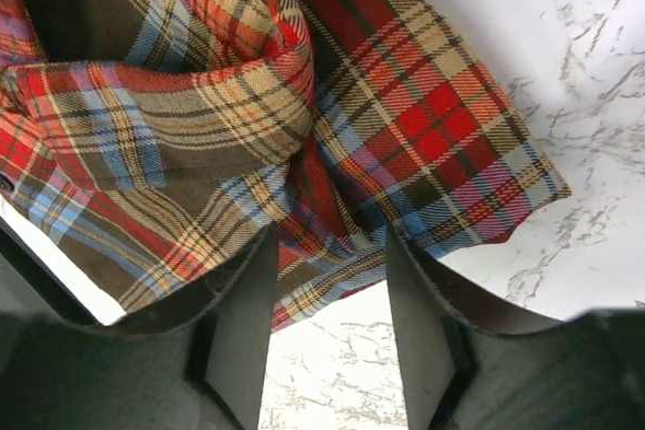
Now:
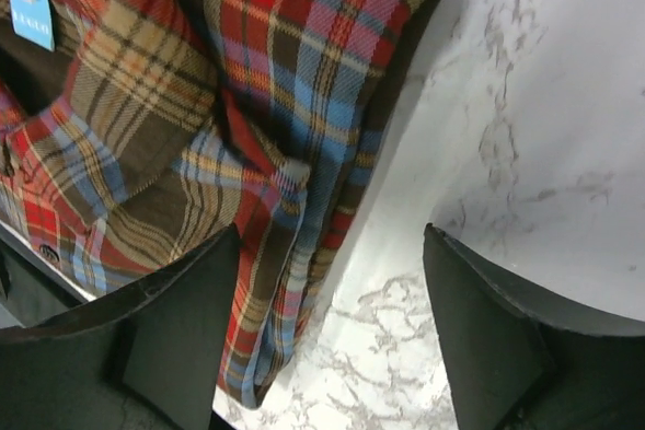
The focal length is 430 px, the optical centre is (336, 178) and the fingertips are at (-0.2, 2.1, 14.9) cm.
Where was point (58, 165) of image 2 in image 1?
[83, 128]
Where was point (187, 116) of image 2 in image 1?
[270, 155]
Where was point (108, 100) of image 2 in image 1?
[201, 121]
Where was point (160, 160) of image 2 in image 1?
[219, 172]
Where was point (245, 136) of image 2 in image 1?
[325, 193]
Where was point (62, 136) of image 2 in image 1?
[95, 99]
